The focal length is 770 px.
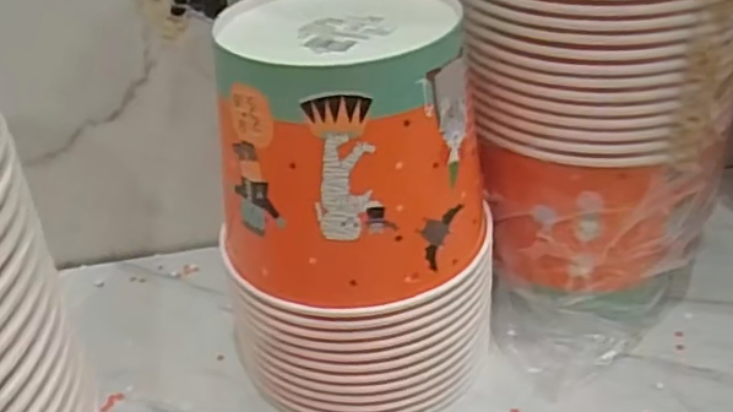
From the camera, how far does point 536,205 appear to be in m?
0.46

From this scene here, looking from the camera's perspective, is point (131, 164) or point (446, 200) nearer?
point (446, 200)

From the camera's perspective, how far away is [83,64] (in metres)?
0.55

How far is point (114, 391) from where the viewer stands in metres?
0.50

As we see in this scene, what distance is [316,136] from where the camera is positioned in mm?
366

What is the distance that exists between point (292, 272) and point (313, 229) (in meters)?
0.03

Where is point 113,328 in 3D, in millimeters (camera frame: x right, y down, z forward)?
(-179, 86, 542)

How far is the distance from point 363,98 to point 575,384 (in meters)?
0.23

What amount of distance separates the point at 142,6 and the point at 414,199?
9.99 inches

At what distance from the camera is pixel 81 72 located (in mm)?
547

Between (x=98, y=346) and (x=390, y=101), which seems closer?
(x=390, y=101)

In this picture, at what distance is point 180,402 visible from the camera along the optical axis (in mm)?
483

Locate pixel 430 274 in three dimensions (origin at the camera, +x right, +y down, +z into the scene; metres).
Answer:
(0.034, 0.036, 0.413)

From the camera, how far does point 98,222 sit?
1.985ft

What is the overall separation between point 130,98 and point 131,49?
0.04 metres

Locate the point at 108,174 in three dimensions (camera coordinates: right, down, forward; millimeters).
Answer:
(-196, -24, 582)

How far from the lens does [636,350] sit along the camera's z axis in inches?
19.38

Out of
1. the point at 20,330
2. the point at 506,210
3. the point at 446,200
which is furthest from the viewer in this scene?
the point at 506,210

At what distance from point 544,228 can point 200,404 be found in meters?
0.24

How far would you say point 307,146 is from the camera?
0.37 metres

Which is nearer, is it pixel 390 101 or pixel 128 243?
pixel 390 101

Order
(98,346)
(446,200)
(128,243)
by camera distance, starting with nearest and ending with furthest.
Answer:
(446,200)
(98,346)
(128,243)

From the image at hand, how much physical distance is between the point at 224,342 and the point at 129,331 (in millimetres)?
72
